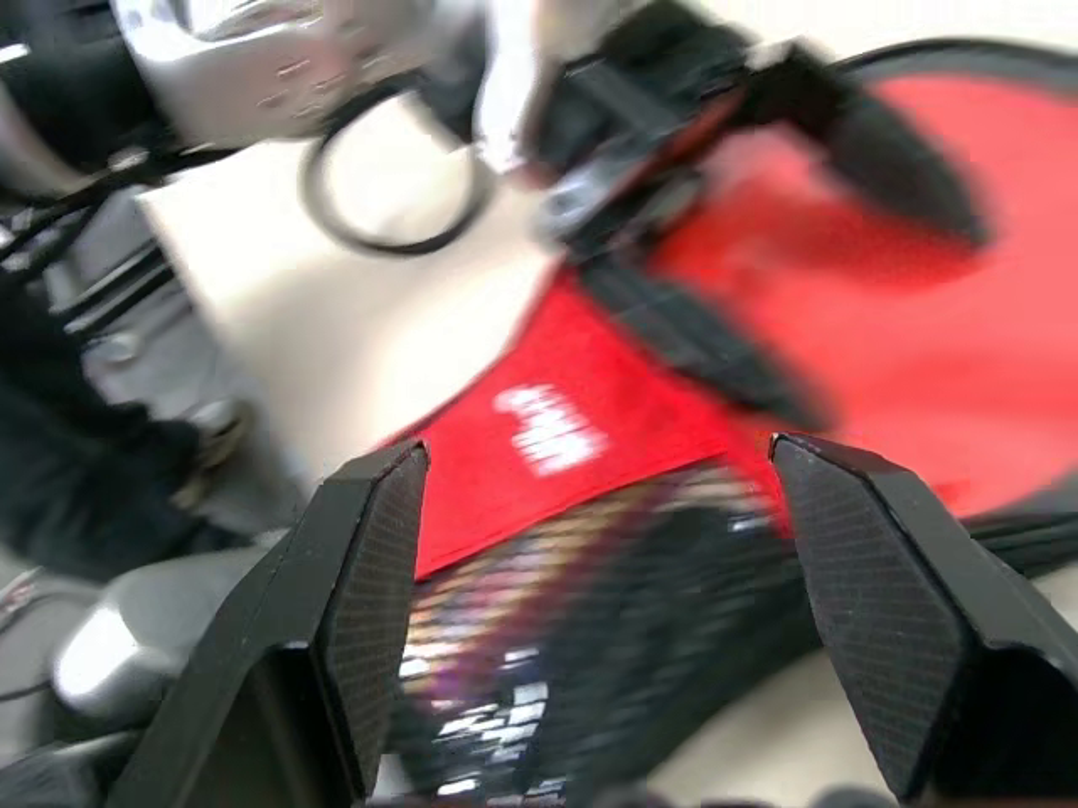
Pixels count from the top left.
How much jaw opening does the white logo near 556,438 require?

I'd say 2.1 centimeters.

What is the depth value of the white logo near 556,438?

Close to 20.2 centimeters.

